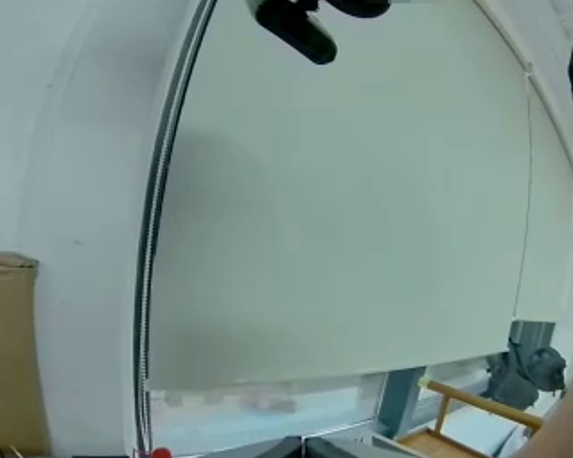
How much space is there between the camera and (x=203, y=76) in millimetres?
535

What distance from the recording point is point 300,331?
590 millimetres

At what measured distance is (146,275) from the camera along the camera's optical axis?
0.464 m

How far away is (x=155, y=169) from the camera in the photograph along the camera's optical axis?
48.5 cm

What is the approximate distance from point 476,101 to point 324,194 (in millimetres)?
958

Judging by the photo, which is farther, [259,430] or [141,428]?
[259,430]

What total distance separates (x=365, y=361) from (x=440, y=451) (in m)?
0.313

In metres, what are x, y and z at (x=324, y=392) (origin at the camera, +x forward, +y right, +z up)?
(1.061, 0.171, -0.733)

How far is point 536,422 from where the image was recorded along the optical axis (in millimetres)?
340

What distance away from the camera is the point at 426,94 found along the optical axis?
33.49 inches

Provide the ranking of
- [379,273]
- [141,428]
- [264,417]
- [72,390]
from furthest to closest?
[264,417] → [379,273] → [141,428] → [72,390]

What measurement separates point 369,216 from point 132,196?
56.6 centimetres

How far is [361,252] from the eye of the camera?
681 millimetres

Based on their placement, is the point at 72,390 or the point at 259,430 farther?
the point at 259,430

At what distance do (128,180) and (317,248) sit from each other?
1.421 ft

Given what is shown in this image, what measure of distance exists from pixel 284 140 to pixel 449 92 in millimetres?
761

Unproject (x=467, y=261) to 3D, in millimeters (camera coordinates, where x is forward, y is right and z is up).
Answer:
(927, 701, -92)

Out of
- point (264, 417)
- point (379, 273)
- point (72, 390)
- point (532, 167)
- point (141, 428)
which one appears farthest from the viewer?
point (532, 167)

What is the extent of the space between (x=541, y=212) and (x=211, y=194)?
2029 mm

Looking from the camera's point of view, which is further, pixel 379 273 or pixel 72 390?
pixel 379 273

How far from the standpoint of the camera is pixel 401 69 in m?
0.803

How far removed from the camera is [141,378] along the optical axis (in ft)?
1.434

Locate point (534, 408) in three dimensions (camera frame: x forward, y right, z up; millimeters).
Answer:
(1068, 1607, -1027)
